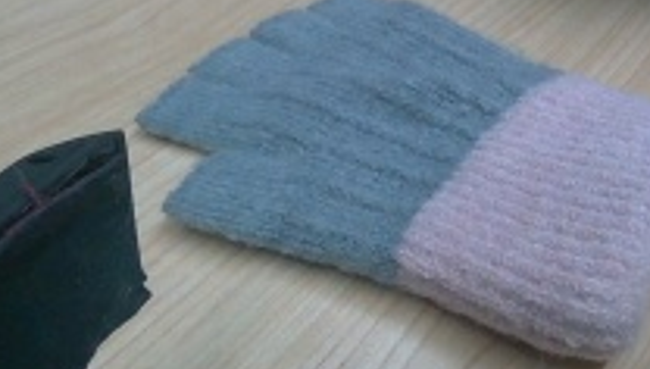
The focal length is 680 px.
| the surface at (139,151) to the surface at (495,60) dist | 111 millimetres |
| the surface at (495,60) distance to camera | 203 millimetres |
| estimated depth of the surface at (139,151) | 211 millimetres |
| the surface at (132,51) camera distance | 255 millimetres |
| the surface at (510,333) / the surface at (601,70) distance | 106 millimetres |
| range the surface at (498,54) to the surface at (507,226) | 80 millimetres |
